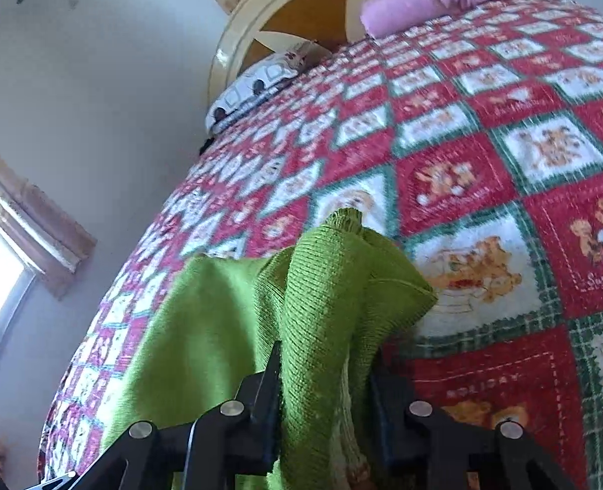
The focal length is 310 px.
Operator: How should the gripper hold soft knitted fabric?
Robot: Pinch a fold gently, without snagging it
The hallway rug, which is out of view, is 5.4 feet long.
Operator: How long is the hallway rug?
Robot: 5.4 feet
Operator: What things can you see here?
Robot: Gripper, green garment, bed, patterned bedspread, pillows, headboard, window, curtain
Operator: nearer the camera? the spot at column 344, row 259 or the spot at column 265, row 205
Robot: Looks like the spot at column 344, row 259.
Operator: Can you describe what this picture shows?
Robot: A black gripper is at a green knitted garment on a bed with a red and white checked teddy bear bedspread, with pillows and a headboard behind.
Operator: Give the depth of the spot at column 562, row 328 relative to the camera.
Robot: Around 9.6cm.
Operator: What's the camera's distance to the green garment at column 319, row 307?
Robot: Its depth is about 9.2cm.
